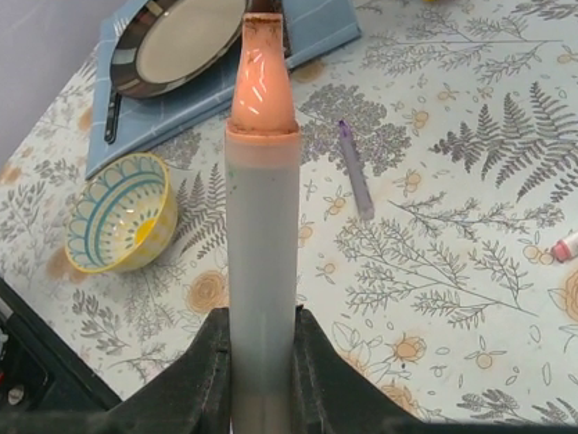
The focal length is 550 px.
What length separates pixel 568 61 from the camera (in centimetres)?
41.0

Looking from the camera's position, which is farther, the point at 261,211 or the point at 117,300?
the point at 117,300

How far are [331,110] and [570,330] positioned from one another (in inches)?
10.84

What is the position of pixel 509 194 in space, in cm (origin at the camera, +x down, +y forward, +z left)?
(-1.5, 37.7, -15.0)

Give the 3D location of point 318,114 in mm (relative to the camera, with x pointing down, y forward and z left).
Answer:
(-93, 506, -26)

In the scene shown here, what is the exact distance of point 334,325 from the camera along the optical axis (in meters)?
0.388

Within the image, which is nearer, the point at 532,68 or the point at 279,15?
the point at 279,15

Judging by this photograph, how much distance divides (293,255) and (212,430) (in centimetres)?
4.3

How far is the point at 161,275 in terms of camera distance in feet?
1.626

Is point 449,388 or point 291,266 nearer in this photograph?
point 291,266

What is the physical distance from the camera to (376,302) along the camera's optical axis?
382 mm

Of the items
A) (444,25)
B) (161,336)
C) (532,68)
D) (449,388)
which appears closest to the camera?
(449,388)

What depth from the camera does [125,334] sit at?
0.478 metres

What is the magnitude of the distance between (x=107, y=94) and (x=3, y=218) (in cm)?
20.6

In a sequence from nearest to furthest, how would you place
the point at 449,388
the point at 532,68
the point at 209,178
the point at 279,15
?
the point at 279,15 → the point at 449,388 → the point at 532,68 → the point at 209,178

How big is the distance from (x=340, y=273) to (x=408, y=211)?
2.69 inches

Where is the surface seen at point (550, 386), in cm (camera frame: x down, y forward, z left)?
(9.5, 30.4, -14.8)

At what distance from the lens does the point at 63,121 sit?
0.736 metres

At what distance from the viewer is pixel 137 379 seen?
1.464ft

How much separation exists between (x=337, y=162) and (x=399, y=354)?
17.7 centimetres

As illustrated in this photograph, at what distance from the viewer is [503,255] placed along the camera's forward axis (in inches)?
14.05

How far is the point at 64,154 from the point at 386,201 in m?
0.454

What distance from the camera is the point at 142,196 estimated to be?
53.5cm
